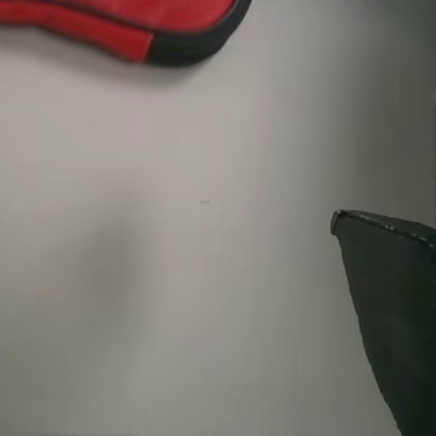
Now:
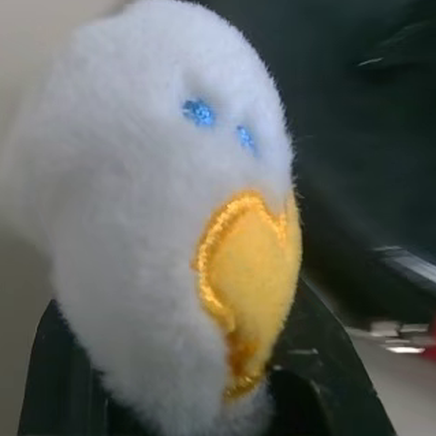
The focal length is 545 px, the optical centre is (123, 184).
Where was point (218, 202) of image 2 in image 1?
out of view
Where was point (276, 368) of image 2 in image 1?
on the gripper
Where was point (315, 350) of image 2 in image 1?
on the gripper
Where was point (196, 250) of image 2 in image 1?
out of view
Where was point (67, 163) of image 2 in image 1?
out of view
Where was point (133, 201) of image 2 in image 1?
out of view
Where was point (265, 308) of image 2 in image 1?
out of view
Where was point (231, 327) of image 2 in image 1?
out of view
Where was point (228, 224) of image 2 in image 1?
out of view
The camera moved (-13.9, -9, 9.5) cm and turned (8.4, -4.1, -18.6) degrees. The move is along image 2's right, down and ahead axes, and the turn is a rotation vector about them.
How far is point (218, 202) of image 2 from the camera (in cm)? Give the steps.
In image 1: out of view, so can't triangulate
Estimated depth ≈ 5.8 cm
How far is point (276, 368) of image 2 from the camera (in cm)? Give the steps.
In image 1: it moves with the camera, so can't triangulate
Estimated depth ≈ 6.2 cm
